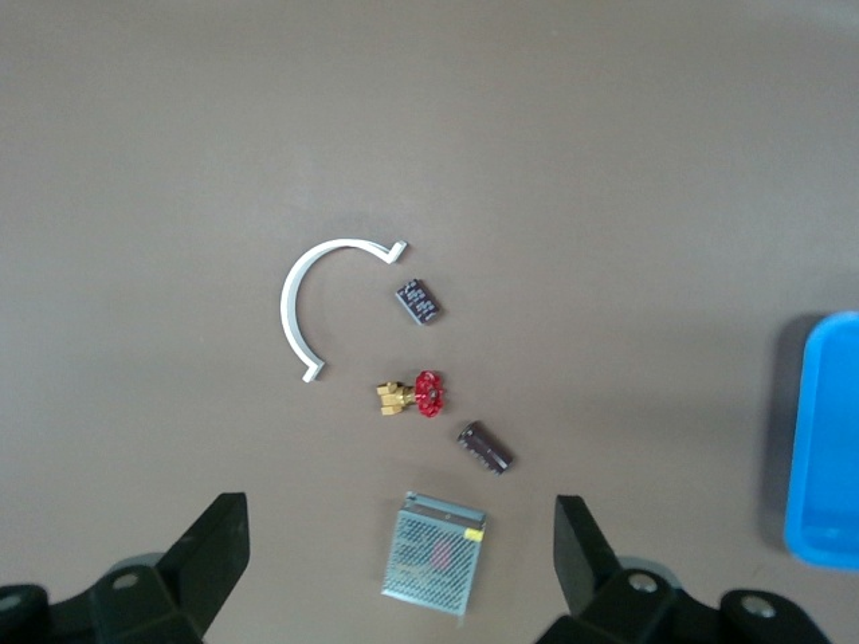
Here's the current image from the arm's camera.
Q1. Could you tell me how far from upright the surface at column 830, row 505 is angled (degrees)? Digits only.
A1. 89

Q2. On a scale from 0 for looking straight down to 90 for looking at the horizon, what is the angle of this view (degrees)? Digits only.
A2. 11

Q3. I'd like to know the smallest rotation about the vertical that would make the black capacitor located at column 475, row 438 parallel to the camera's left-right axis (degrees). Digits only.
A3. 39

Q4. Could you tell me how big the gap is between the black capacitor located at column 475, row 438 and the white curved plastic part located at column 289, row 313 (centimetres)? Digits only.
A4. 17.6

